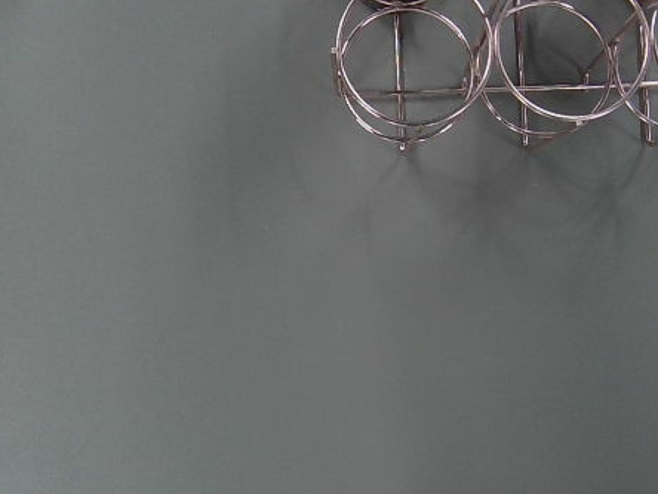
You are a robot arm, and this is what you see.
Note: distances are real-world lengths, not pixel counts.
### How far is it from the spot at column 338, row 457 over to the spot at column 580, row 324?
Roughly 19.5 centimeters in a straight line.

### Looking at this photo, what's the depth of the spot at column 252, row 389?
48.8 centimeters from the camera.

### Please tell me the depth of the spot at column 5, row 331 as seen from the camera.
Depth: 49.4 centimeters.

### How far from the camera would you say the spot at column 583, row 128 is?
Close to 48.4 centimeters.

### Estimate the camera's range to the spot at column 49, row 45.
The spot at column 49, row 45 sits about 49.5 centimeters away.

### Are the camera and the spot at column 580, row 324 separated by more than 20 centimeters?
Yes.

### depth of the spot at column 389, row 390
Its depth is about 48.5 centimeters.

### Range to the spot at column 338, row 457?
About 48.6 centimeters.

